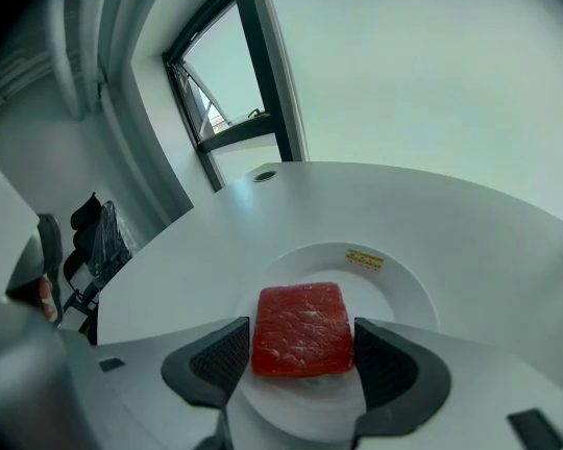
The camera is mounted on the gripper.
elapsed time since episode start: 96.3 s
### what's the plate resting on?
It's on a smooth white tabletop.

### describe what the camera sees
A wrist or gripper camera view of two black gripper fingers around a red block that looks like raw meat, over a white plate on a white table, with a window and a black chair in the background.

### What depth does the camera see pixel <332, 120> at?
That's 24.2 inches.

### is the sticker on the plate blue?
no, it's yellow

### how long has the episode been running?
96.3 s

